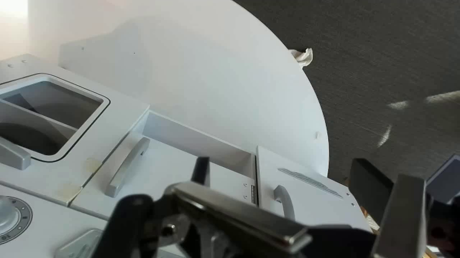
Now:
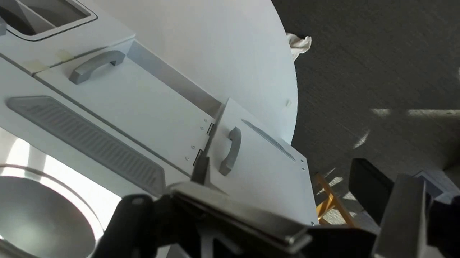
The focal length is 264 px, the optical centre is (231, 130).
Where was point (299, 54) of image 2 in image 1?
[303, 67]
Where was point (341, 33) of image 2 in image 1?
[341, 38]
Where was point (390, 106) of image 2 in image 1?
[407, 98]
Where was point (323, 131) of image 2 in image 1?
[343, 136]
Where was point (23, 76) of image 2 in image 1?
[60, 211]
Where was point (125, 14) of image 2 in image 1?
[134, 84]
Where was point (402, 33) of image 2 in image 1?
[403, 24]
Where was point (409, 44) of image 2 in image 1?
[412, 33]
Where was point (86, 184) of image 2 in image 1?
out of view
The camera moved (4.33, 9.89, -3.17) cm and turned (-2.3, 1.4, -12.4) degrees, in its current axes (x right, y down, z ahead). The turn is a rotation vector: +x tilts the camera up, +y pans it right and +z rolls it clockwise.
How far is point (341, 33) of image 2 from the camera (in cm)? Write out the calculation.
Same point in image 1: (341, 38)
Lens distortion: small
Without the rotation = (341, 38) rotated by (2.3, -1.4, 12.4) degrees = (353, 52)
Shift in y = 52 − 33 = 19 px
Pixels from centre = 52 − 130 = -78 px
Depth = (focal length × move down − pixels from centre × move ahead) ÷ shift = (264 × 9.89 − (-78) × (-3.17)) ÷ 19 = (2610.96 − 247.26) ÷ 19 = 2363.7 ÷ 19 = 124.4 cm
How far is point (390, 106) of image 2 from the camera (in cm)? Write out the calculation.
Same point in image 1: (407, 98)
Lens distortion: small
Without the rotation = (407, 98) rotated by (2.3, -1.4, 12.4) degrees = (402, 125)
Shift in y = 125 − 106 = 19 px
Pixels from centre = 125 − 130 = -5 px
Depth = (focal length × move down − pixels from centre × move ahead) ÷ shift = (264 × 9.89 − (-5) × (-3.17)) ÷ 19 = (2610.96 − 15.85) ÷ 19 = 2595.11 ÷ 19 = 136.6 cm
